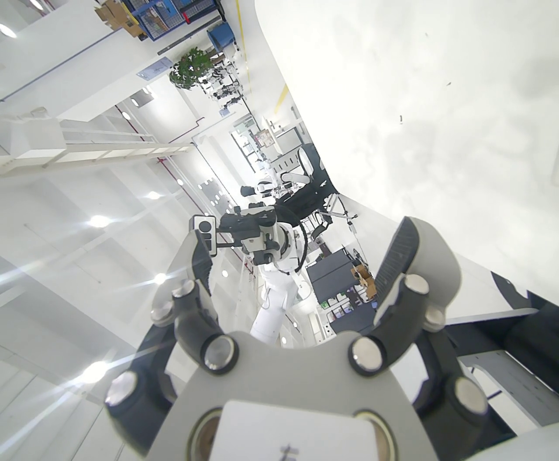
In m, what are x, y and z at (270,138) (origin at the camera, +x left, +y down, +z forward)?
(0.378, -1.138, 2.854)

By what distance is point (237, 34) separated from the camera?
3.641 m

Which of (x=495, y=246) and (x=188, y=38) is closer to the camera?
(x=495, y=246)

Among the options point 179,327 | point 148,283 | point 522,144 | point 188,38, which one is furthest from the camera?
point 148,283

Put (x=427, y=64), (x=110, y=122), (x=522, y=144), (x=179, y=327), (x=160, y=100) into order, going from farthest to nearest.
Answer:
(x=160, y=100)
(x=110, y=122)
(x=427, y=64)
(x=522, y=144)
(x=179, y=327)

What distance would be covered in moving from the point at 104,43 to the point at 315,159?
4353 millimetres

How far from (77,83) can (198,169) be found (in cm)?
336.9

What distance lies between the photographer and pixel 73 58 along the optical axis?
11.349 feet

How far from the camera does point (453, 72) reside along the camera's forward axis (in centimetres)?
16.7

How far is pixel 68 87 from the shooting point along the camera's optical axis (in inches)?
141.12

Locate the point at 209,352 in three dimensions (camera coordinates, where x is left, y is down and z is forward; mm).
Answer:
(26, 40, 57)

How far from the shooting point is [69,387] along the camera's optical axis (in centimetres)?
308.7

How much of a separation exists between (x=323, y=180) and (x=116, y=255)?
459.3cm

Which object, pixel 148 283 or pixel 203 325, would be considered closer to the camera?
pixel 203 325

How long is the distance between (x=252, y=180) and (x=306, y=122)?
6403 mm

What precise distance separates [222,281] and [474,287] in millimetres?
6003

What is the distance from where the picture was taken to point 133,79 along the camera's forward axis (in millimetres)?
3840

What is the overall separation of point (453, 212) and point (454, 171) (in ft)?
0.205

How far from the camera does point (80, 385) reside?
10.488 ft

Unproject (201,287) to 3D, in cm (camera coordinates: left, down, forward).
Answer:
(4.0, 3.0, 8.2)

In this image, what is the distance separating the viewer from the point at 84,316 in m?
3.338

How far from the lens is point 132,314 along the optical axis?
3.868m

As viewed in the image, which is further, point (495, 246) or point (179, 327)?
point (495, 246)
